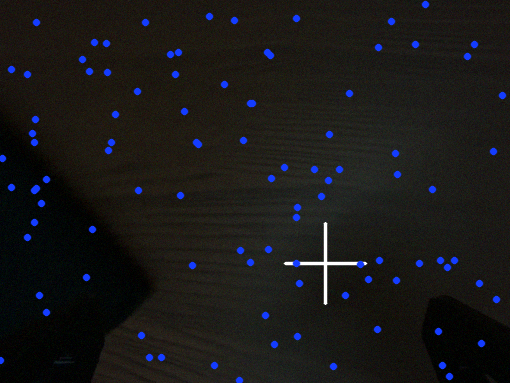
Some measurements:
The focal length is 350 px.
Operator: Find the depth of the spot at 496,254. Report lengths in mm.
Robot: ~209 millimeters
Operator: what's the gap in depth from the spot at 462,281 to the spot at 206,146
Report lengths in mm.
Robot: ~58 millimeters
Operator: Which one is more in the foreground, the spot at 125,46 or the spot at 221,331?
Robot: The spot at 221,331
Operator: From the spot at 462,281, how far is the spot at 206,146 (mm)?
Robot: ~201 millimeters
